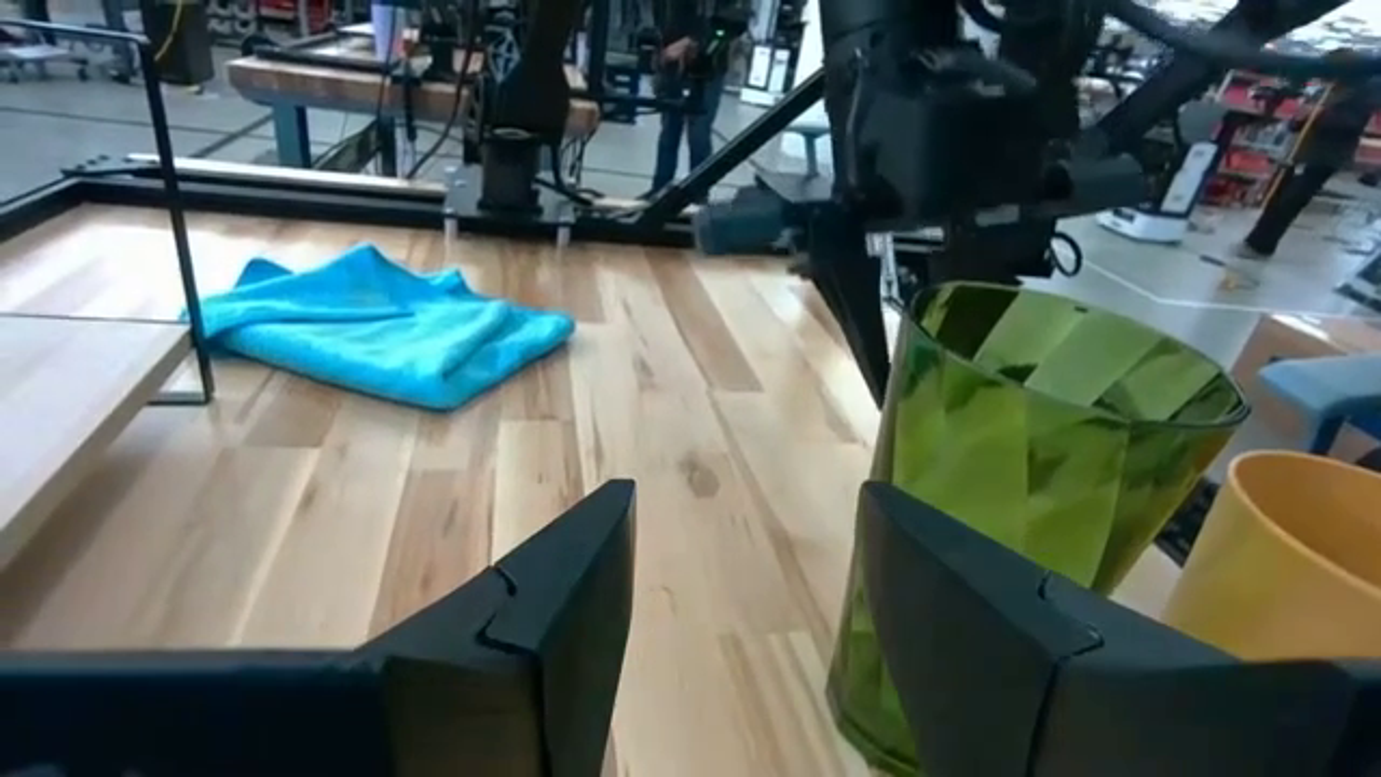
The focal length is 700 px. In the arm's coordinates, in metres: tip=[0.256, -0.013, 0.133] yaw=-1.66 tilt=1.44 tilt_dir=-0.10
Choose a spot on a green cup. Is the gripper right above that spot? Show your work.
Green cup: pixel (1036, 497)
Where the gripper would land: below the picture
Offset right in the picture: about 0.084 m
Offset up in the picture: about 0.062 m
Picture right, in the arm's axes = (cos(yaw), sin(yaw)) = (cos(-1.66), sin(-1.66)) = (-0.089, -0.996)
Picture up, in the arm's axes = (-sin(yaw), cos(yaw)) = (0.996, -0.089)
Move = offset right * picture right + offset up * picture up = 0.084 * (-0.089, -0.996) + 0.062 * (0.996, -0.089) = (0.054, -0.089) m
Target = tip + move = (0.256, -0.013) + (0.054, -0.089) = (0.310, -0.102) m
Distance to move = sqrt(0.054^2 + (-0.089)^2) = 0.104 m
Lined up (within 0.02 m)? 0.104 >= 0.02, so no
